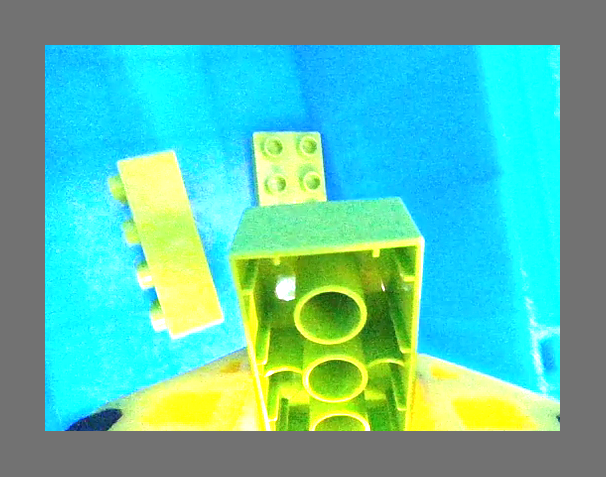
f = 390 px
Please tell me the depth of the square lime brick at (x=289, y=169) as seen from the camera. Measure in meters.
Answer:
0.174
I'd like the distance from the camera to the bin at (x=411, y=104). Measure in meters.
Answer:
0.117
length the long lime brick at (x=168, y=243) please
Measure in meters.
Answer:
0.065
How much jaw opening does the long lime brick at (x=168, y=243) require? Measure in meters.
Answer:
0.019
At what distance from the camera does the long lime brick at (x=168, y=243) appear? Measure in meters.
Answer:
0.136
